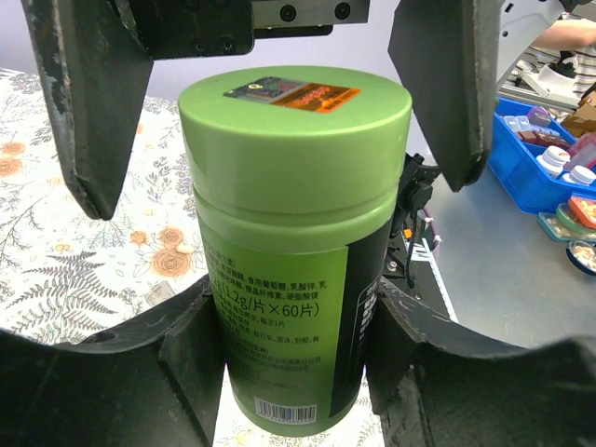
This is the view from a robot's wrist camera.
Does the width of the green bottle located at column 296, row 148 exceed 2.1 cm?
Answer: Yes
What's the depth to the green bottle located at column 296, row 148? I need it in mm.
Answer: Around 60 mm.
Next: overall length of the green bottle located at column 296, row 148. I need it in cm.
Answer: Roughly 10.7 cm at its longest.
